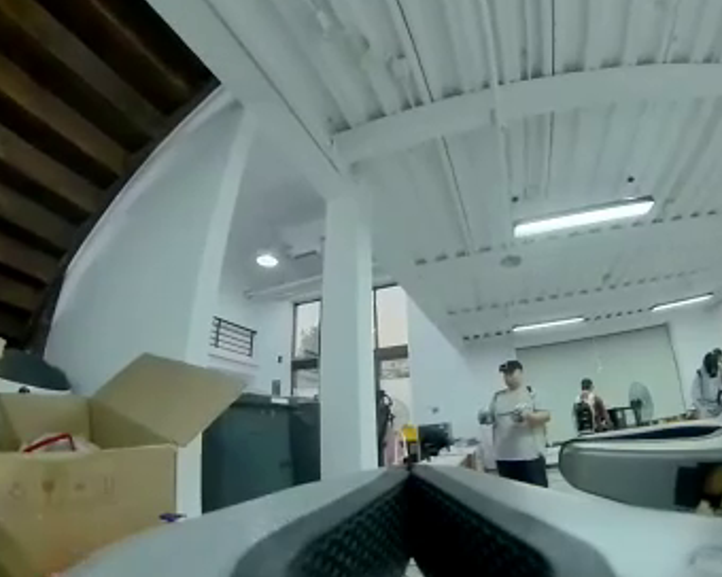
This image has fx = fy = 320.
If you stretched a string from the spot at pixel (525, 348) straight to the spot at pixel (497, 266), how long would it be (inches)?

Approximately 80.8 inches

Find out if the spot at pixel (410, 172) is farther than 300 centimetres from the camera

No

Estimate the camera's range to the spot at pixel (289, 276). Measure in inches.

Approximately 267.8 inches

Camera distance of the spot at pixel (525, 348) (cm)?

Approximately 463.6 centimetres

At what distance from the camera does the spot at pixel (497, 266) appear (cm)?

Approximately 339.3 centimetres

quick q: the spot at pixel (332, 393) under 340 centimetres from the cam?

Yes

